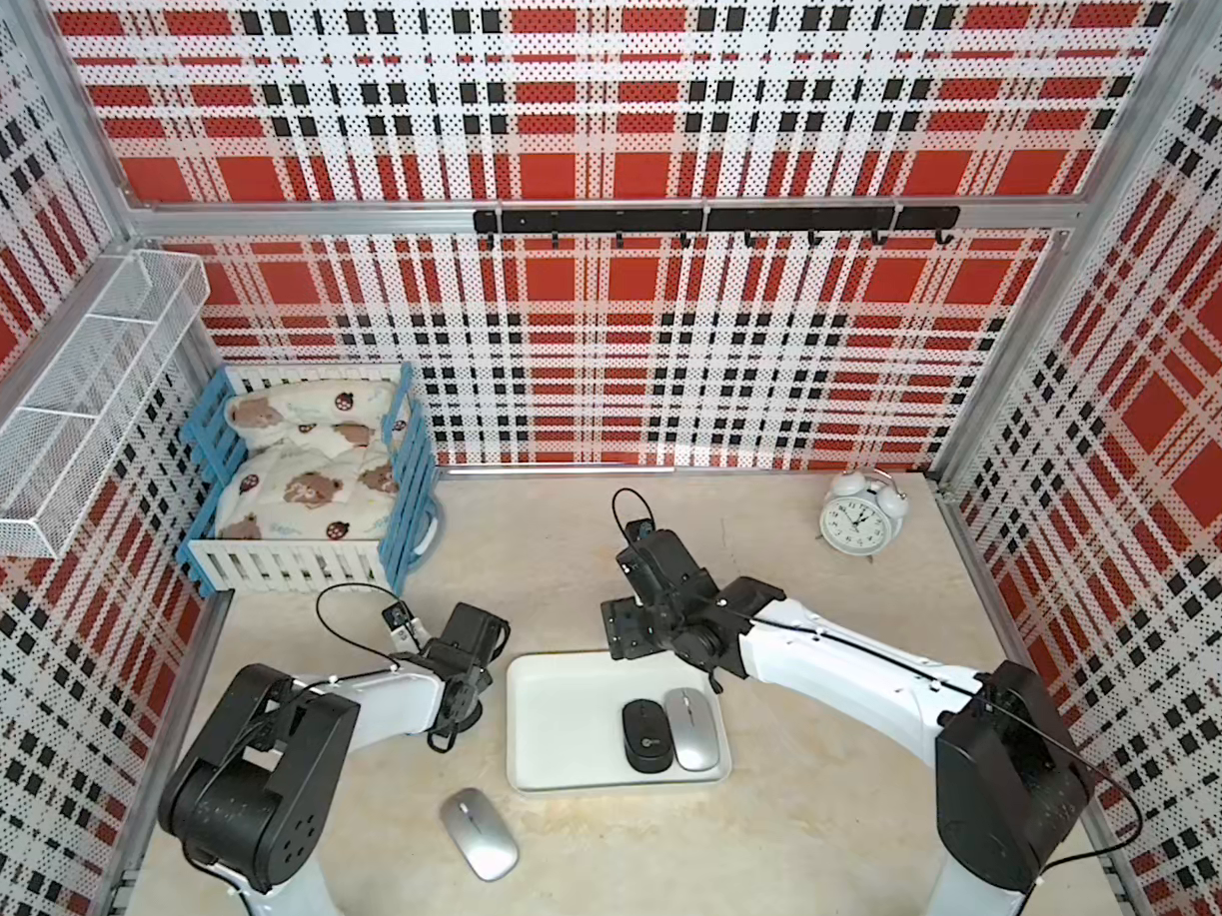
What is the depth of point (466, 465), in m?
1.294
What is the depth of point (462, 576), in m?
1.101
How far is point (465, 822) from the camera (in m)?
0.854
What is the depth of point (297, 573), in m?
1.050
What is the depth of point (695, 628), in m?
0.644
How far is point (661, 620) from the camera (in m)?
0.729
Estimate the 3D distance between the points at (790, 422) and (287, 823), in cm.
100.1
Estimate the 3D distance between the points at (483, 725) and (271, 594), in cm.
39.0
